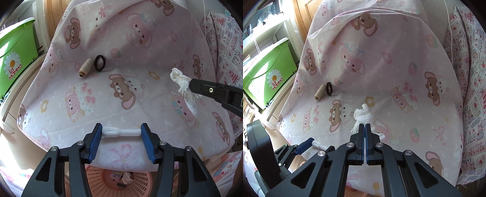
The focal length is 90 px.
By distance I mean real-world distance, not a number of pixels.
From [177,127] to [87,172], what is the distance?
33.0 cm

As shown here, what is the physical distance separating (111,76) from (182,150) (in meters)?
0.195

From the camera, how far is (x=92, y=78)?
0.206m

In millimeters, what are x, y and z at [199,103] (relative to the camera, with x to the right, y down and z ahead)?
(180, 5, 157)

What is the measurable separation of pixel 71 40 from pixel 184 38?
303 mm

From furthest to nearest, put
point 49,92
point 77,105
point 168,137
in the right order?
1. point 49,92
2. point 77,105
3. point 168,137

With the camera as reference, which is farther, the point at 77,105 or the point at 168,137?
the point at 77,105

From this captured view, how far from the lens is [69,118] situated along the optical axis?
0.140 m

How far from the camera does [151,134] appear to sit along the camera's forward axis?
9.3 centimetres

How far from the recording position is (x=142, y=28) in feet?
0.494

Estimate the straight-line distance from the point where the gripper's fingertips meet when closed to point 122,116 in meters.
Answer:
0.018

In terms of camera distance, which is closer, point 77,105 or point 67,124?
point 67,124

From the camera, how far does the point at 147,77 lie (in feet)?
0.681

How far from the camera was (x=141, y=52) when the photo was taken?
200 mm

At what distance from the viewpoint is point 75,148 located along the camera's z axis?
0.222ft

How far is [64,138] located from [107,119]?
0.077m

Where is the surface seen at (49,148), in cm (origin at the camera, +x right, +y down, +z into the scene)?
(-12.0, 8.0, 10.5)

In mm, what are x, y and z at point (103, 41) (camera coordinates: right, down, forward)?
(-43, -149, 195)

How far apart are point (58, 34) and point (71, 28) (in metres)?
0.042

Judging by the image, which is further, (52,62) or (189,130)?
(52,62)

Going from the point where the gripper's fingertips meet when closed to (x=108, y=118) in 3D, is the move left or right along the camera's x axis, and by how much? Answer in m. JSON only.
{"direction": "left", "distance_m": 0.019}

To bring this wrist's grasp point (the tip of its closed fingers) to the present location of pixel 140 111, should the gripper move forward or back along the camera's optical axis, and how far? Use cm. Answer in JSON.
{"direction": "forward", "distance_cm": 1.9}

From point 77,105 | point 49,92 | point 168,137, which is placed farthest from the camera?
point 49,92

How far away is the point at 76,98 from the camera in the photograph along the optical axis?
0.550 ft

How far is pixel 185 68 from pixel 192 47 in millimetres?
73

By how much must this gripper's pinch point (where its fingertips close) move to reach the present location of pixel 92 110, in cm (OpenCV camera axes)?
(-4.8, -2.0, 2.1)

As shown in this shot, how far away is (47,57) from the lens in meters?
0.168
